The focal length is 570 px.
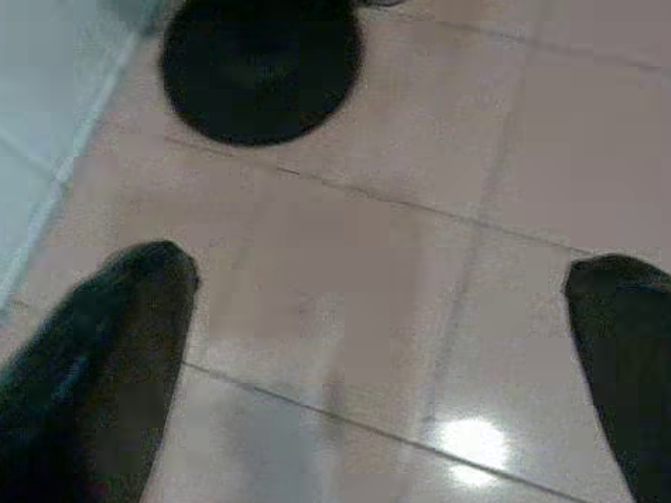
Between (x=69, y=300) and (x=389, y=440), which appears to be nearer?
(x=69, y=300)

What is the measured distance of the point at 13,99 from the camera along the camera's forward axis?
0.731m

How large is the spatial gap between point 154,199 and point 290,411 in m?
0.364

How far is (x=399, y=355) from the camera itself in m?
0.744

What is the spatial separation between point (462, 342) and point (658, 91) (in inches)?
18.55

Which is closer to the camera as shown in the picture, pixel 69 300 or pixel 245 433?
pixel 69 300

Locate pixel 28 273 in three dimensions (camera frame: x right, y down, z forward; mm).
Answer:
(-436, 31, 824)

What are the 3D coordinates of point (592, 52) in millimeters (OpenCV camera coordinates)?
(380, -293, 852)

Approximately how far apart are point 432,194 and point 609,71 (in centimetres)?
32.3

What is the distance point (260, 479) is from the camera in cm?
70.9

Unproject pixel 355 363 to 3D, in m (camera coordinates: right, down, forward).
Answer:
(0.025, 0.145, 0.745)

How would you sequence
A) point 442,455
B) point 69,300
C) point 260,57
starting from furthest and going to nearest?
point 260,57 → point 442,455 → point 69,300

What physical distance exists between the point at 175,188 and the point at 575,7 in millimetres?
659

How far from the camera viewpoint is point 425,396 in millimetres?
724

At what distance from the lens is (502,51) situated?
2.839ft

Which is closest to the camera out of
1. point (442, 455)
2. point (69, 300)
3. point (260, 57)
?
point (69, 300)

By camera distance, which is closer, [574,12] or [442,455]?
[442,455]

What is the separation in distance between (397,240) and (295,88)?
0.272m

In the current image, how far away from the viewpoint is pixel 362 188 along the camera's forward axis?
826 millimetres

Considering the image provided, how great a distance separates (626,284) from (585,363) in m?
0.021

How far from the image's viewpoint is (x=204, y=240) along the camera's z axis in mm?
821

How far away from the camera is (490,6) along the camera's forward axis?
2.914ft

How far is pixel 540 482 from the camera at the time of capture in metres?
0.681
